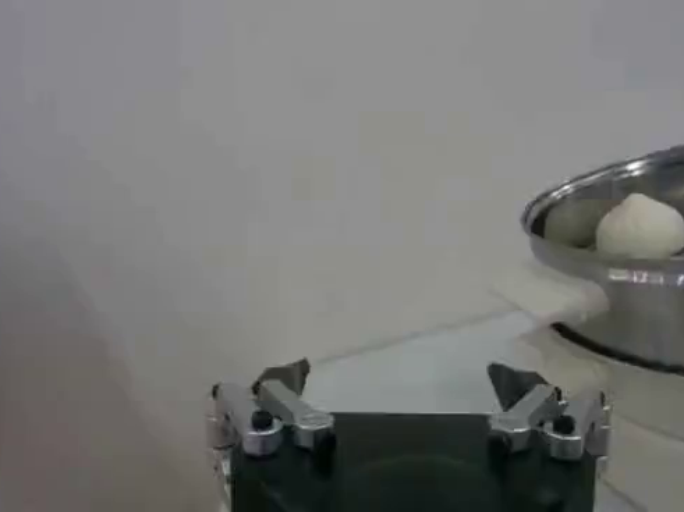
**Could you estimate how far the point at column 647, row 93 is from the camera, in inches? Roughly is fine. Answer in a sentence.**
Relative to the camera, the point at column 647, row 93 sits at a depth of 22 inches.

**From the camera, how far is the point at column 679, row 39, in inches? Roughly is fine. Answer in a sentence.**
The camera sees the point at column 679, row 39 at a depth of 21 inches.

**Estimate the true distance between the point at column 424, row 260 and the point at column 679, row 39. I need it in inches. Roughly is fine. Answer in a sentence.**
In the real scene, the point at column 424, row 260 and the point at column 679, row 39 are separated by 17 inches, point to point.

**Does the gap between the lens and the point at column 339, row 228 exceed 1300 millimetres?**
No

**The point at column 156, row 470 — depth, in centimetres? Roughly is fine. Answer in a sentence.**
From where the picture was taken, the point at column 156, row 470 is about 82 centimetres away.

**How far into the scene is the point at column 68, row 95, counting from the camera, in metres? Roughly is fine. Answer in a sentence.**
In camera coordinates, the point at column 68, row 95 has a depth of 0.62 metres.

